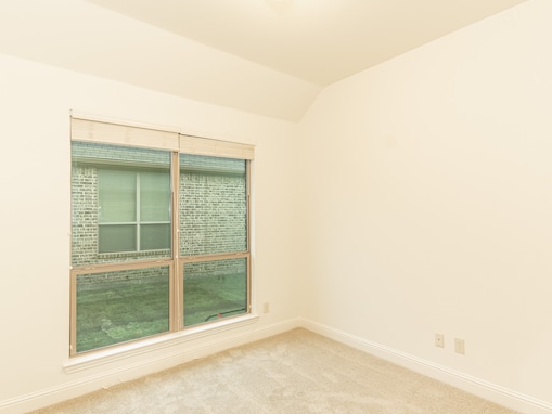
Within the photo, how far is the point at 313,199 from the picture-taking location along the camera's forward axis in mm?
3799

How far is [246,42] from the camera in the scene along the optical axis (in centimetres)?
270

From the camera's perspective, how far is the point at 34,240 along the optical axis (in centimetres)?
249

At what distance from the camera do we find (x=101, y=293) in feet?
9.60

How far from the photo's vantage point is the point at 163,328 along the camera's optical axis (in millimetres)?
3153

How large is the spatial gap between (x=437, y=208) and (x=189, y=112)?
243 cm

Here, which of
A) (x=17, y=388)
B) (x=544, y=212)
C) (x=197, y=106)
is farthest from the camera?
(x=197, y=106)

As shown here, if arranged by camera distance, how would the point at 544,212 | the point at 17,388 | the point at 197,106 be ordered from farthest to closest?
1. the point at 197,106
2. the point at 17,388
3. the point at 544,212

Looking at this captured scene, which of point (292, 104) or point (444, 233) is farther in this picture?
point (292, 104)

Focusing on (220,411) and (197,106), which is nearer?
(220,411)

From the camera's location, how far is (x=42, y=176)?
8.28 feet

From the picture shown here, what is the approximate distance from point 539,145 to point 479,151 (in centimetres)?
37

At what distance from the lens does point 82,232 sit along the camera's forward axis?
2824 mm

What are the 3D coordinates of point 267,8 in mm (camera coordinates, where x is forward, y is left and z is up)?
(2229, 51, 1369)

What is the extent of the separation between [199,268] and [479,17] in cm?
329

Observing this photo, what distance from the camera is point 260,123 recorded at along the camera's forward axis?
3676 mm

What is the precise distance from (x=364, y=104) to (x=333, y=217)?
4.04 ft

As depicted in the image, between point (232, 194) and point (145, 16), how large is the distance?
1.83 meters

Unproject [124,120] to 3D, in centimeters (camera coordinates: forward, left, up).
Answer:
(281, 126, 72)

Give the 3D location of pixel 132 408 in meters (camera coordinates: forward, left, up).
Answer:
(2.38, 1.01, -1.43)

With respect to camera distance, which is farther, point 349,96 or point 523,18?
point 349,96

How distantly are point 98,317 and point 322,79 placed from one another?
313 centimetres

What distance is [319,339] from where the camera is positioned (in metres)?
3.50
